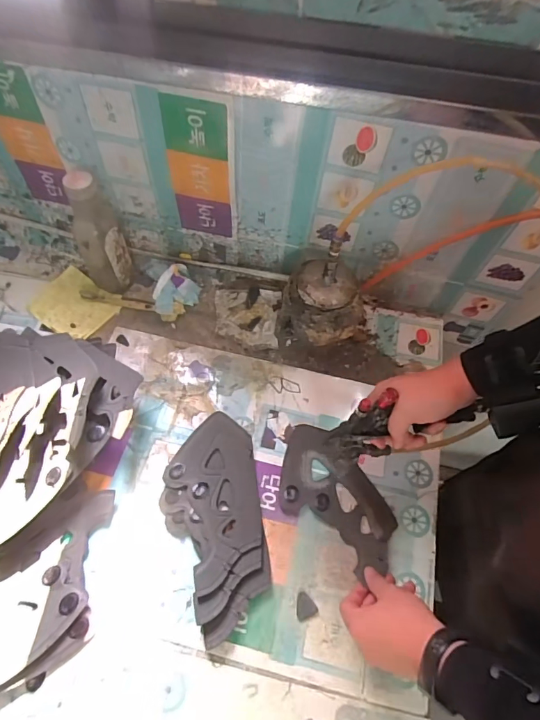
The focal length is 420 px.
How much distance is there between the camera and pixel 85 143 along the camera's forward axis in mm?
606

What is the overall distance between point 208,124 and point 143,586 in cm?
58.5

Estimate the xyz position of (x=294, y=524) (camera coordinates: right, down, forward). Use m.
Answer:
(0.033, 0.218, 0.561)

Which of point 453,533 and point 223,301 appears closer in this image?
point 453,533

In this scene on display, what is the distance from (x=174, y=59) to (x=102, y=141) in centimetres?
17.4

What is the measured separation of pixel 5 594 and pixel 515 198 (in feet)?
2.601

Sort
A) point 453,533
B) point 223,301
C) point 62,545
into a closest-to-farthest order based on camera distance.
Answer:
point 62,545, point 453,533, point 223,301

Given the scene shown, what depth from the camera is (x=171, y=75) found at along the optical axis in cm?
49.8

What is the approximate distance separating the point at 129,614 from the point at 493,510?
44.3cm

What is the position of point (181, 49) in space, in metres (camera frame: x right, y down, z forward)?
(-0.099, -0.344, 0.470)

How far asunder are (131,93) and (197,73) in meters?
0.100

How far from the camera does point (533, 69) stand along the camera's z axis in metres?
0.411

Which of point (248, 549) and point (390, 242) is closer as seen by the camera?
point (248, 549)

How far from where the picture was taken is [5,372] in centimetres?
63.2

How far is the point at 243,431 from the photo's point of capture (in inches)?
23.99

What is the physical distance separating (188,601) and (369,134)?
0.602m

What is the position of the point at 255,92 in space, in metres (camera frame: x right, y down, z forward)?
(-0.017, -0.309, 0.489)

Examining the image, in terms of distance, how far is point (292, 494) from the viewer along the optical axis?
1.887 ft

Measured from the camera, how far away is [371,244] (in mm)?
642

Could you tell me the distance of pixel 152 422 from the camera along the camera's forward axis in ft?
2.061

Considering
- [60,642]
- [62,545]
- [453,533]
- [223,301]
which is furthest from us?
[223,301]

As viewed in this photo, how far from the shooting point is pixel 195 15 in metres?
0.441

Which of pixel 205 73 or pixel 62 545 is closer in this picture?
pixel 205 73
